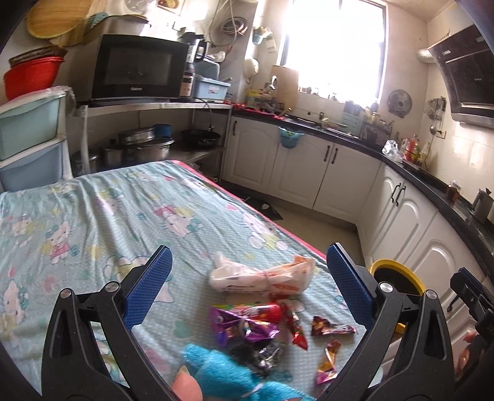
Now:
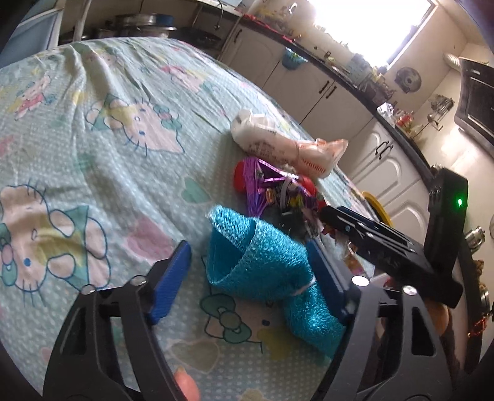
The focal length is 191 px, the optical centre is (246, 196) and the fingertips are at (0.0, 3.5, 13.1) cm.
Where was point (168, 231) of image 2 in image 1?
[164, 356]
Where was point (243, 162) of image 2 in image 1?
[212, 308]
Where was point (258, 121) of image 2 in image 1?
[220, 274]
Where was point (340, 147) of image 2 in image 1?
[309, 266]
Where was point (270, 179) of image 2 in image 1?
[228, 322]
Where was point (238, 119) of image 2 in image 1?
[214, 265]
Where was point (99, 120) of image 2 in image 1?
[113, 276]
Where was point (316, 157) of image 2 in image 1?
[286, 281]
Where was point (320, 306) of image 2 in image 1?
out of view
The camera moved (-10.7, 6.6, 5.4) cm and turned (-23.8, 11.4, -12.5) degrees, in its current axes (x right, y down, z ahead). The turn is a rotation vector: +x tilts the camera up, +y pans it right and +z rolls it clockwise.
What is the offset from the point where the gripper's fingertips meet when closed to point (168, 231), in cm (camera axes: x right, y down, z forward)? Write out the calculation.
Same point in image 1: (164, 356)
Lens distortion: too large to triangulate
Depth by eye ≈ 13.1 cm
Right of the camera ≈ -5.8 cm
Down from the camera ≈ 2.6 cm
From the fingertips = (right, down, depth) - fingertips = (-5.8, 2.6, 13.1) - (0.0, 3.5, 13.1) = (-5.8, -0.9, 0.0) cm
Would closing now pinch that exact spot? no
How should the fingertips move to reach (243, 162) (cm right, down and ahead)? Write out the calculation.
Same point in image 1: (212, 308)
Lens distortion: too large to triangulate
Depth by eye ≈ 17.9 cm
Right of the camera = (x - centre x) · depth / focal length = (243 - 246) · 17.9 / 191 = -0.3 cm
Down from the camera = (y - centre y) · depth / focal length = (162 - 196) · 17.9 / 191 = -3.2 cm
From the fingertips = (right, down, depth) - fingertips = (-0.3, -3.2, 17.9) - (0.0, 3.5, 13.1) = (-0.3, -6.7, 4.8) cm
Would closing now pinch that exact spot? no
